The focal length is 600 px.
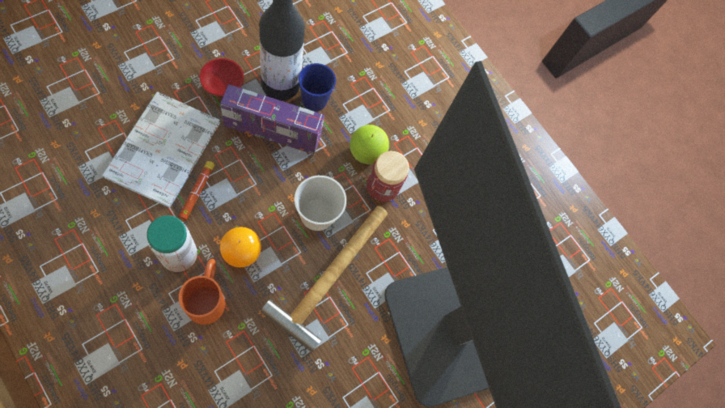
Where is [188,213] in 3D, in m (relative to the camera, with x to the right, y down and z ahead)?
(-0.304, 0.016, 1.044)

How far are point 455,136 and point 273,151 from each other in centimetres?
43.4

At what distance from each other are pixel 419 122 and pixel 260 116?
323 millimetres

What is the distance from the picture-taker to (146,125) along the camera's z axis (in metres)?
1.086

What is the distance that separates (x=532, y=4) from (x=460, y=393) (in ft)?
6.296

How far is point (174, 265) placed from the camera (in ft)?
3.173

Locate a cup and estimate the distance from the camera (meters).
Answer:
(320, 201), 1.092 meters

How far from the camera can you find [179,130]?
42.98 inches

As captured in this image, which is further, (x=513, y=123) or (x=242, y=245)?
(x=513, y=123)

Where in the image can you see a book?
(162,149)

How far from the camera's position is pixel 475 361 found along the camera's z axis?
1029mm

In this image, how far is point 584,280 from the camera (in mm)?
1119

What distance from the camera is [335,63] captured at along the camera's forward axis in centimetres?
120.0

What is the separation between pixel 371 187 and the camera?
3.545ft

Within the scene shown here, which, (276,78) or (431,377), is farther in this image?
(276,78)

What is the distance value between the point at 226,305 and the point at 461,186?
0.460 metres

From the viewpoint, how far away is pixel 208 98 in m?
1.135

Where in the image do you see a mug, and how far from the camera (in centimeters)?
(202, 297), 100.6 centimeters

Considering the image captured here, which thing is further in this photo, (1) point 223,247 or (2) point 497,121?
(1) point 223,247

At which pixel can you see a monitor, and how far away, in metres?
(492,278), 0.783 metres

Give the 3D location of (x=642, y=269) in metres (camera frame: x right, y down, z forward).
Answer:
(0.538, 0.126, 1.143)
